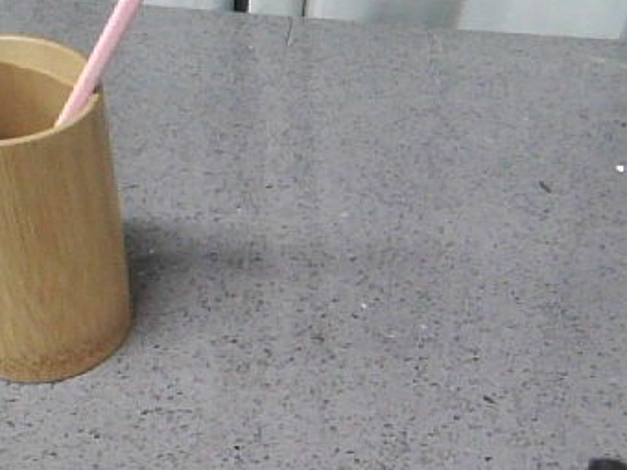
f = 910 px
> From the camera's point of view, which is nearer: the point at <78, 432> or the point at <74, 34>?
1: the point at <78, 432> 2: the point at <74, 34>
1
> How far back from the lens is the point at <613, 141>?
1: 58.3 centimetres 2: 114.6 centimetres
1
> Measure the straight-line distance from the point at <301, 367> to the point at <568, 70>.
1: 34.1 centimetres 2: 131.8 centimetres 3: 17.3 centimetres 4: 67.0 centimetres
1
> What's the depth to the point at <568, 70>?
1: 35.2 centimetres 2: 64.7 centimetres 3: 19.2 centimetres
2
> How far is the point at <301, 367> from where the picture was taken?
1: 162.1 centimetres 2: 66.0 centimetres 3: 103.5 centimetres 4: 42.2 centimetres
4
> What is the depth value of the point at <592, 454>?
1: 10.1 centimetres 2: 19.9 centimetres 3: 77.1 centimetres 4: 39.2 centimetres
4
> How far would I have to move to get from the point at <592, 454> to the point at <613, 141> in a straight line?
1: 46.4 centimetres 2: 25.5 centimetres
2
